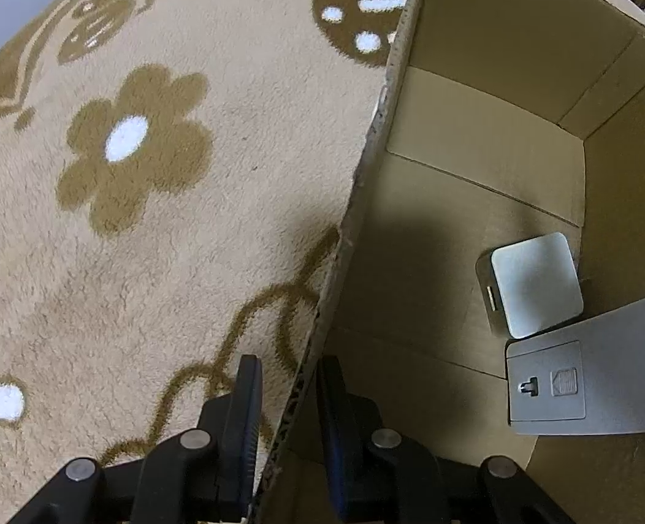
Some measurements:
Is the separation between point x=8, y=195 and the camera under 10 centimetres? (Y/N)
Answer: N
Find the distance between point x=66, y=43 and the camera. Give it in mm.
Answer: approx. 247 millimetres
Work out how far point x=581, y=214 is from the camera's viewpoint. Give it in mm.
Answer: approx. 194 millimetres
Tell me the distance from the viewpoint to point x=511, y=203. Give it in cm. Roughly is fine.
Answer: approx. 20 centimetres
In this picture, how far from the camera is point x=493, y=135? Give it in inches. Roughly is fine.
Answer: approx. 8 inches
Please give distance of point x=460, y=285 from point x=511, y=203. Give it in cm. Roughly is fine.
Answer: approx. 6 centimetres
